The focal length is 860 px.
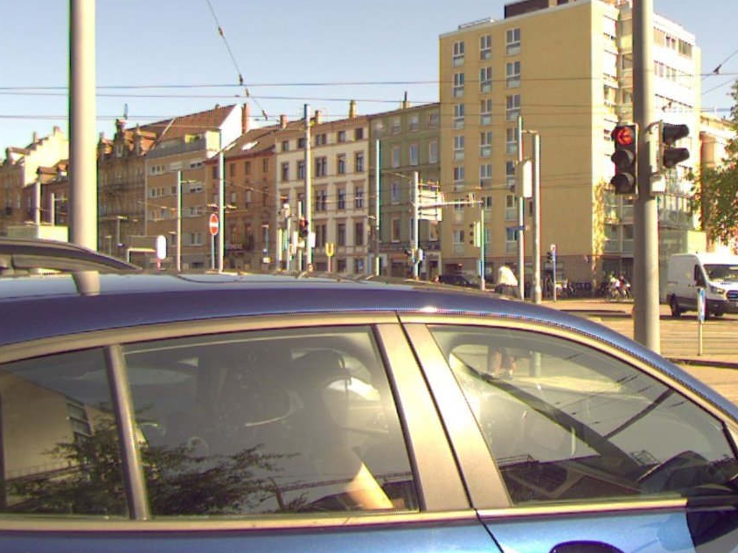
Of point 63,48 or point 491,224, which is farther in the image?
point 491,224

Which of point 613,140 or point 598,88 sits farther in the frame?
point 598,88

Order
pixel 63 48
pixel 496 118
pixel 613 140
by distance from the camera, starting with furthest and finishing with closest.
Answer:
1. pixel 496 118
2. pixel 613 140
3. pixel 63 48

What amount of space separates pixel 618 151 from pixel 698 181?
6257cm

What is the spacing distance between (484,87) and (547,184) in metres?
10.6

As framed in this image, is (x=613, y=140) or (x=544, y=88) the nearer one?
(x=613, y=140)

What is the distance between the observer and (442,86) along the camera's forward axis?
77260 mm

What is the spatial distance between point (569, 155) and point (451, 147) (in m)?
12.6

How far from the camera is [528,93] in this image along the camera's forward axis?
70.8 m

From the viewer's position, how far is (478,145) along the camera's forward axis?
7512 cm

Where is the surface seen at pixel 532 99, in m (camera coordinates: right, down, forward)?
(13.71, -14.09, 70.53)

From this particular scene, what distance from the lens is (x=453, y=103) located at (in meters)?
76.3

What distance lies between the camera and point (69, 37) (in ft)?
28.4

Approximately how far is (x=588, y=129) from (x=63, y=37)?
62354mm

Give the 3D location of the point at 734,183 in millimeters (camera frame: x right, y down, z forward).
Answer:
(26453, -6397, 60729)

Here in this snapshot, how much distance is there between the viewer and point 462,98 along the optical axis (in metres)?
75.5

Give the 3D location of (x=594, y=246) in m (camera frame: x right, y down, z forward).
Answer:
(18.08, -2.24, 67.74)

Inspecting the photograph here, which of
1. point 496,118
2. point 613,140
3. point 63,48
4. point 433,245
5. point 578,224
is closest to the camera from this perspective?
point 63,48

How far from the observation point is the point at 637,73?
33.7 ft

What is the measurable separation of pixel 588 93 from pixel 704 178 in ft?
36.3

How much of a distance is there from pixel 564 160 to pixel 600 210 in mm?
4890

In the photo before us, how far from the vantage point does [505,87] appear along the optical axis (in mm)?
72433

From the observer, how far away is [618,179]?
10118mm
